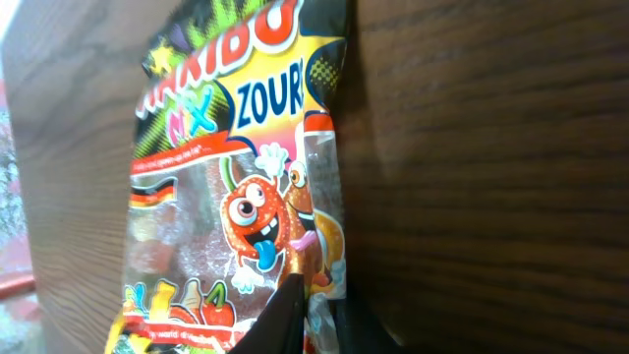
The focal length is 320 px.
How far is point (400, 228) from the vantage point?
87 mm

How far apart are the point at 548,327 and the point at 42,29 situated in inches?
15.60

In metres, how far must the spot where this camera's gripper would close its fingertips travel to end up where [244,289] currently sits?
0.029

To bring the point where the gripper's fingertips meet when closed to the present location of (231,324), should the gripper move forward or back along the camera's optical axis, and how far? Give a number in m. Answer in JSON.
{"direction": "forward", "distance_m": 0.018}

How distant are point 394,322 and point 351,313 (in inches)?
1.20

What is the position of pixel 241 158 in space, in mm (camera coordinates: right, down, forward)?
(-26, -6, 108)

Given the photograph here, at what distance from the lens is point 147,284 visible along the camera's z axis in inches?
5.66

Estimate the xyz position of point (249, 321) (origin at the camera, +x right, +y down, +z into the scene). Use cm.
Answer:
(-2.3, 4.9, 10.8)

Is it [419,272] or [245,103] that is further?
[245,103]

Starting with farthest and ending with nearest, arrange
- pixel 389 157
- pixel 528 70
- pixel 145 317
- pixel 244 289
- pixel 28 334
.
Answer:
pixel 28 334, pixel 145 317, pixel 244 289, pixel 389 157, pixel 528 70

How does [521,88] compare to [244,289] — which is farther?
[244,289]

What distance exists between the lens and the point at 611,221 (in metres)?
0.060

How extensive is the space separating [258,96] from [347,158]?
35 millimetres

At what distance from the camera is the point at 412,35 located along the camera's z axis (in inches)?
3.17

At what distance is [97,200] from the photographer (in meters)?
0.236

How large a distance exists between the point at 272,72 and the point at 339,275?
6.3cm

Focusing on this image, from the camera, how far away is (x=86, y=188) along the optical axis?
249mm

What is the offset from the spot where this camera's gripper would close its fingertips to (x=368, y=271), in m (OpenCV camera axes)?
(0.016, -0.006, 0.000)

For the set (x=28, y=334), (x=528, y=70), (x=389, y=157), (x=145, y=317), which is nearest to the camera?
(x=528, y=70)

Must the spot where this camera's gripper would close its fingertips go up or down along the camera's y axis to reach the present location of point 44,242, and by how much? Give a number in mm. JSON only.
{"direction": "down", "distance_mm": 39}

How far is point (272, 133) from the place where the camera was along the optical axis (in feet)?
0.328

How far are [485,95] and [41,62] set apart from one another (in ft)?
1.237

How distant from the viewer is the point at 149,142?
14.3 centimetres

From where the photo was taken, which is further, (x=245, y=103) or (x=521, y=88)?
(x=245, y=103)

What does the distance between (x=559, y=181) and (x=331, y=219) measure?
2.07 inches

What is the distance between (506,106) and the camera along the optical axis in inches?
2.72

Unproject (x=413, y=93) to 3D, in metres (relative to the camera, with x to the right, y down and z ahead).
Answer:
(0.025, -0.021, 0.082)
